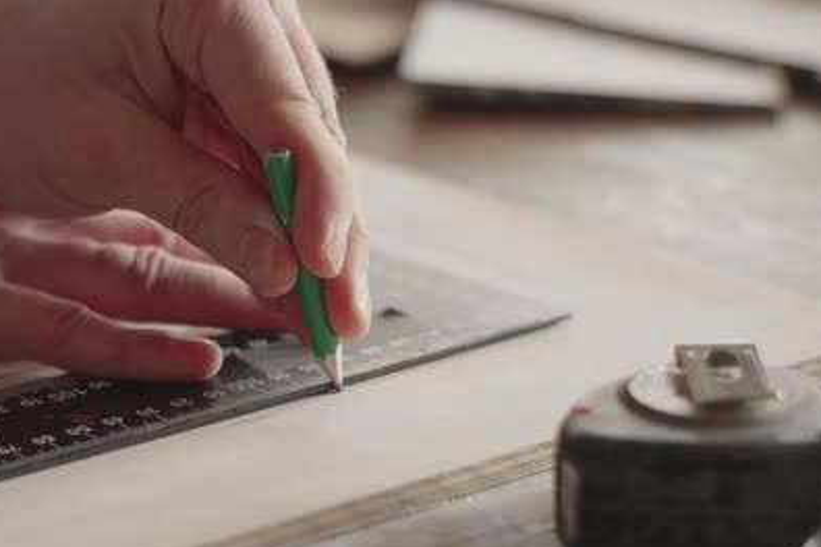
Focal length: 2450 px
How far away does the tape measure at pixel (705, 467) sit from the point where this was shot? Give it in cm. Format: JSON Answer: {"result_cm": 57.4}
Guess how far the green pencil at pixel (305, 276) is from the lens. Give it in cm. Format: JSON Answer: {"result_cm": 68.7}
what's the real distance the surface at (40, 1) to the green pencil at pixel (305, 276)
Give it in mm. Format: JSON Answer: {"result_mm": 123}
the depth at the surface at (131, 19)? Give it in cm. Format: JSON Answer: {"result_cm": 71.5}
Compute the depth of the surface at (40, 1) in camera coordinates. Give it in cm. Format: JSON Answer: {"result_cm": 73.1}
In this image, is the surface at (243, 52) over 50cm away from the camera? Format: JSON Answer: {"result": true}
